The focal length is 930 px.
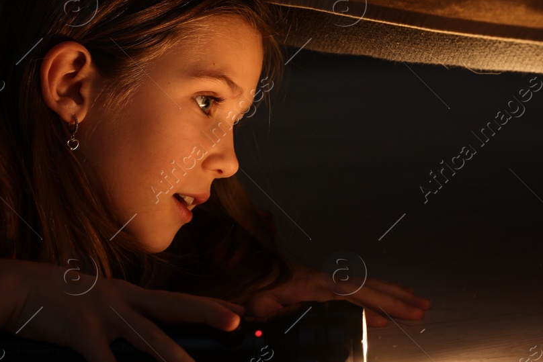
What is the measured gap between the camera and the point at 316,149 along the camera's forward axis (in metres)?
2.01

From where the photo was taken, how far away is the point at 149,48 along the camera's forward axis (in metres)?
0.93

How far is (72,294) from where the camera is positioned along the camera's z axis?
2.44ft

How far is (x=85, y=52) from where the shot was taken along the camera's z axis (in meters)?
0.91

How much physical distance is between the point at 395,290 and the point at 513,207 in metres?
0.54

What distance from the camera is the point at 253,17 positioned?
995mm

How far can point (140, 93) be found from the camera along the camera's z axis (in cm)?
92

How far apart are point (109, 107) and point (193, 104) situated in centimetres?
8

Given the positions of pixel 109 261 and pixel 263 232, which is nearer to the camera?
pixel 109 261

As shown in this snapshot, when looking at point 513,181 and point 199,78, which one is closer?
point 199,78

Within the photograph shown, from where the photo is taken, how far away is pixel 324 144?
2066 mm

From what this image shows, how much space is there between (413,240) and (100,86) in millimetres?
514

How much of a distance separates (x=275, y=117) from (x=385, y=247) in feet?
4.03

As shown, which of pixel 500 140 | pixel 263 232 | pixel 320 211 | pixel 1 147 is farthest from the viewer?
pixel 500 140

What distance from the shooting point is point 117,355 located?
0.73m

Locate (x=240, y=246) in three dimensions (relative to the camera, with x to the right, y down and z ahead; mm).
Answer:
(-37, 77, 1102)

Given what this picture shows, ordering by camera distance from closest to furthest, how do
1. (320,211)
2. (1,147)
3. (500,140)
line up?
(1,147) < (320,211) < (500,140)

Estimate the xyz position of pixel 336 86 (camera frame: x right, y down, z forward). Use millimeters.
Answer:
(212, -311, 3049)

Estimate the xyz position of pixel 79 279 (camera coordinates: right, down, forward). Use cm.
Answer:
(-16, 8, 75)

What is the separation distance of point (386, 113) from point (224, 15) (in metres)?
1.59

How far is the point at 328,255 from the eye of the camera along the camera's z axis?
1173 mm

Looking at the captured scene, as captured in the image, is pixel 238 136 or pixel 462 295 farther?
pixel 238 136

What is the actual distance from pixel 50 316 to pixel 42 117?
0.25 m
